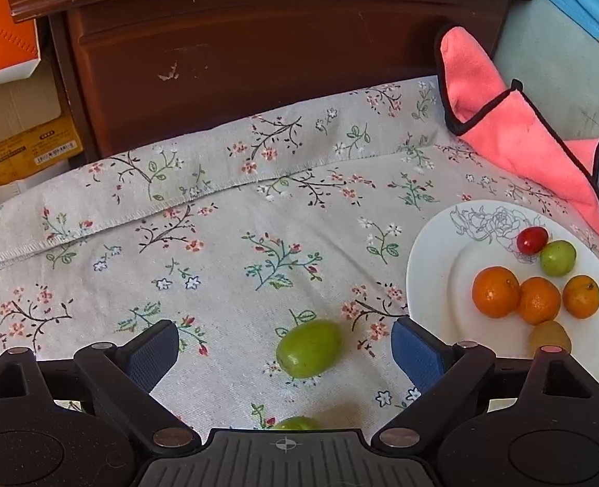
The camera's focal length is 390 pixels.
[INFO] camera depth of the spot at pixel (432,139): 36.1 centimetres
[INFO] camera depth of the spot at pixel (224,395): 19.3 centimetres
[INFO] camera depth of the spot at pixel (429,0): 29.5 centimetres
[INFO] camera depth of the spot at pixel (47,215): 23.6 centimetres
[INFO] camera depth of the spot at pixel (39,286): 21.5 centimetres
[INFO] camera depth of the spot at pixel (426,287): 23.1 centimetres
